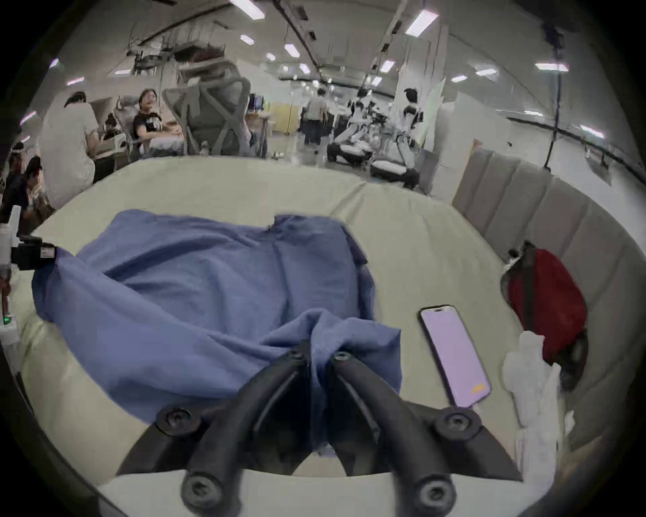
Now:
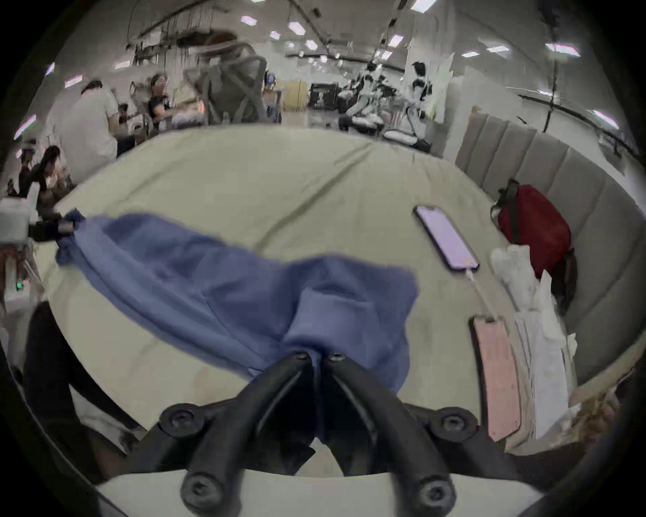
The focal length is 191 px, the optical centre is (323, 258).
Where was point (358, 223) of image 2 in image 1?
hidden
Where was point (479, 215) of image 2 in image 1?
[490, 290]
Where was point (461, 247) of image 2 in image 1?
[472, 372]
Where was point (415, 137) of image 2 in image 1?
[404, 167]
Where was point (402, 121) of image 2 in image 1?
[391, 149]
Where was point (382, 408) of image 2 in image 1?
on the gripper
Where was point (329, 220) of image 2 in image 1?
hidden
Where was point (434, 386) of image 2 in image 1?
out of view
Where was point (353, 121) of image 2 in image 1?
[341, 148]
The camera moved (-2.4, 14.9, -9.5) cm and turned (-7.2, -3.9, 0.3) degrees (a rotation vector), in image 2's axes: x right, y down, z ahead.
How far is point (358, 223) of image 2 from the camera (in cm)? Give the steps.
In image 1: hidden, so can't triangulate
Depth ≈ 28.8 cm
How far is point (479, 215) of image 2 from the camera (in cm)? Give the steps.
In image 1: (490, 290)
Lens distortion: too large to triangulate
Depth ≈ 40.1 cm
